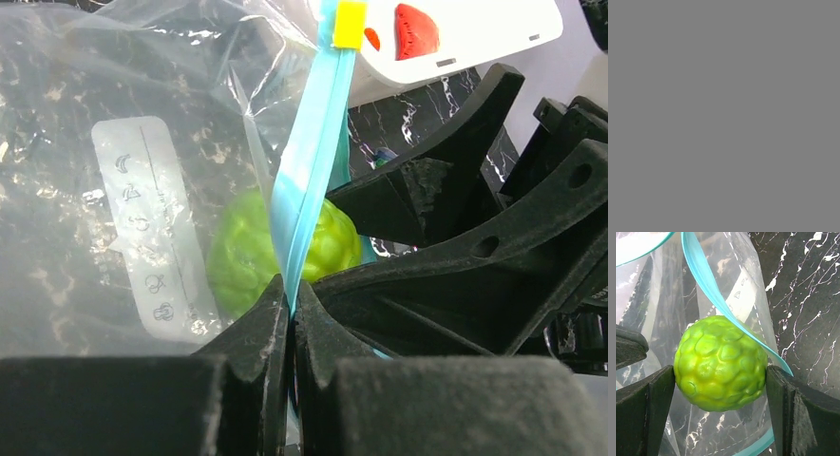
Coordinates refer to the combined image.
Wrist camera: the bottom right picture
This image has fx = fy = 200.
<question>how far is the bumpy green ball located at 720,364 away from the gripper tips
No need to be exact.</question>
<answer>3 centimeters.</answer>
